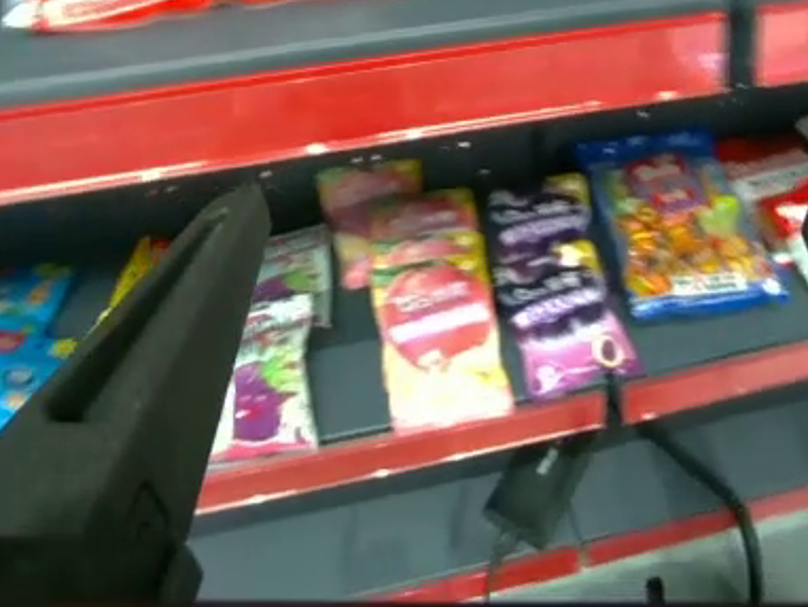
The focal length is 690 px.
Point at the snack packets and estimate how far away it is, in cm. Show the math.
Pixel: (541, 283)
Edge pixels: (497, 300), (602, 276)
Size in the image = √((602 - 497)² + (300 - 276)²) = 108 px
Physical size ≈ 11.1 cm
Distance = focal length · physical size / size in the image = 690 · 11.1 / 108 = 70.9 cm
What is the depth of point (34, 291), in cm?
69.5
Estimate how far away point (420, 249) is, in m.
0.714
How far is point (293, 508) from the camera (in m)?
0.961
